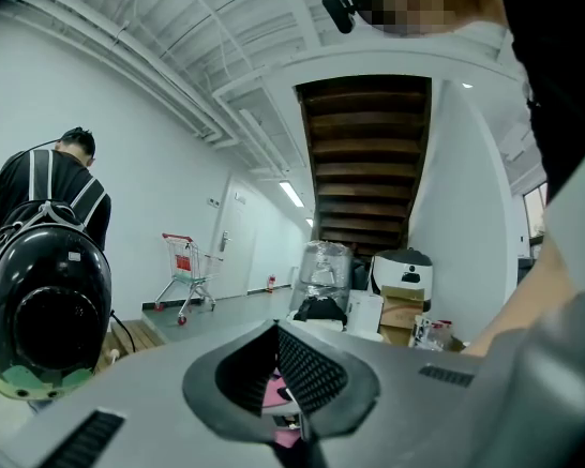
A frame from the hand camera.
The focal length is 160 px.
<question>How far apart are the point at <298, 194> and the point at <209, 320> in real space, point to point? Give it in feet.</question>
<answer>About 10.2 feet</answer>
<question>How far back from the lens is the point at <236, 276>? Give it in feet.</question>
<answer>About 9.0 feet</answer>
<question>How far away from the viewer does the point at <298, 194> sit? Give it in feet.</question>
<answer>About 12.4 feet</answer>
<question>Determine the distance from the point at <236, 276> to the point at <398, 335>. Give it in feet.</question>
<answer>About 8.3 feet</answer>
<question>Could you estimate how far the point at <191, 222> is from the camera? Give it in feet.</question>
<answer>About 6.0 feet</answer>
<question>Find the distance between the point at <398, 335> and the camera. Give it in feet.</question>
<answer>About 3.2 feet</answer>
<question>How far does the camera sit from the point at <243, 186>? Give it in feet.</question>
<answer>About 9.1 feet</answer>
<question>Range to the point at <221, 302>? Give it in feet.</question>
<answer>About 7.5 feet</answer>
